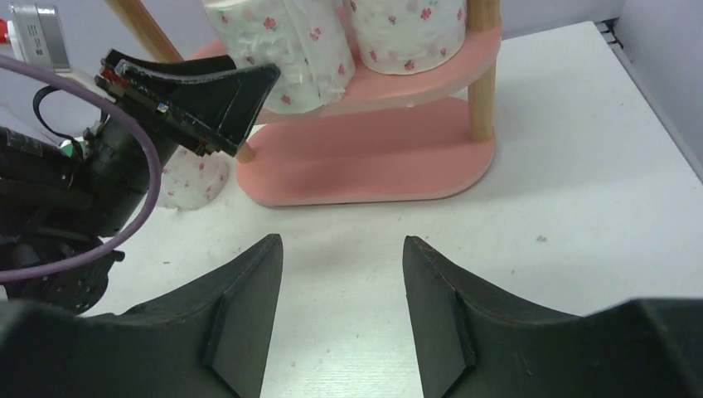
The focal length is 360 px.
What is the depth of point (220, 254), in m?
0.533
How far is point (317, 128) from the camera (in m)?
0.578
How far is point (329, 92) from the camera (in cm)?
34.1
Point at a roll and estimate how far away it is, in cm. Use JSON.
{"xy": [284, 32], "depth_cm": 29.1}
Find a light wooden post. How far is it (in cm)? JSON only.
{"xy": [128, 16], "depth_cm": 33.7}
